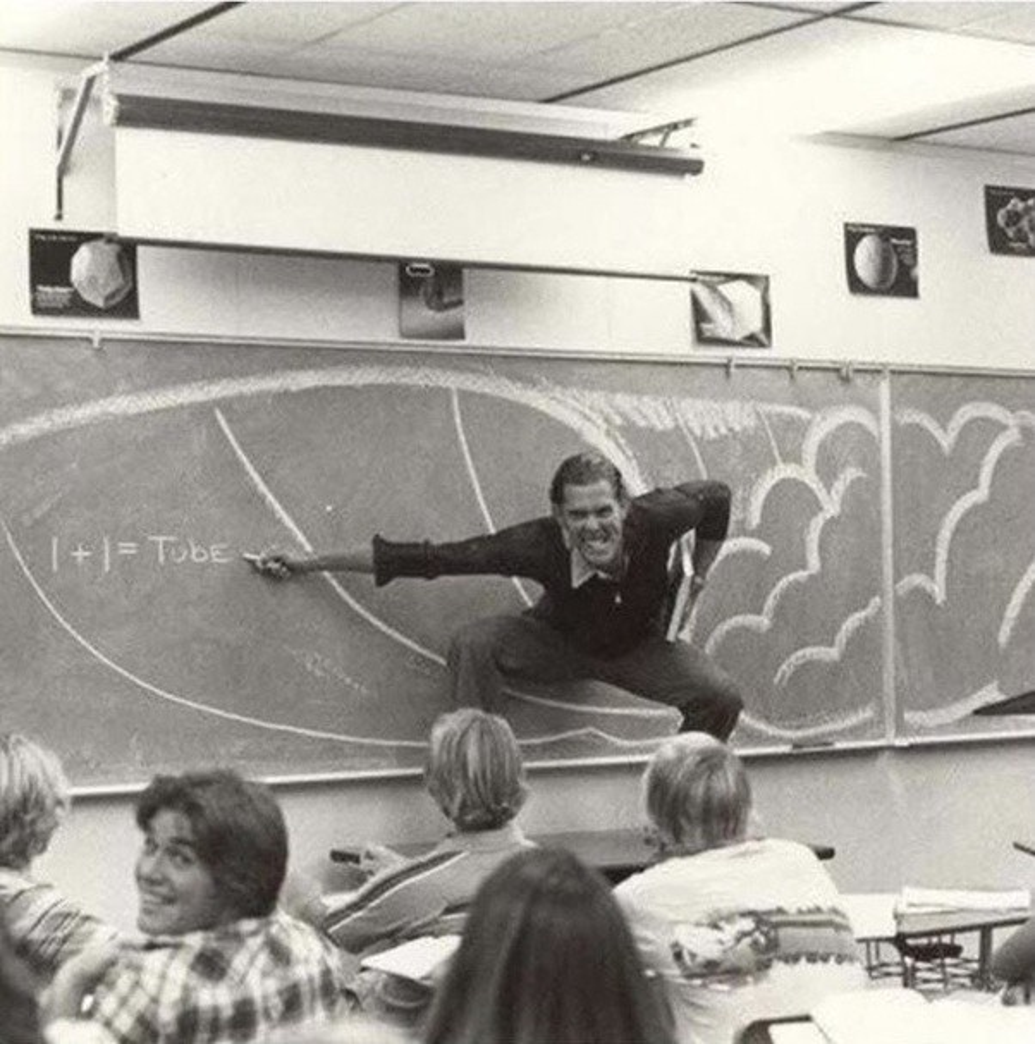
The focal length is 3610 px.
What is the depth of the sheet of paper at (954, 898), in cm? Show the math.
Endpoints: (895, 900), (1030, 900)
Physical span ≈ 29.4 cm
Span in pixels = 1030 - 895 = 135 px
Depth = focal length × physical span / span in pixels = 3610 × 29.4 / 135 = 786.2 cm
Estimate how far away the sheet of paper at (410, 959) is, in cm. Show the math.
Endpoints: (359, 963), (451, 956)
Physical span ≈ 15.4 cm
Span in pixels = √((451 - 359)² + (963 - 956)²) = 92 px
Depth = focal length × physical span / span in pixels = 3610 × 15.4 / 92 = 604.3 cm
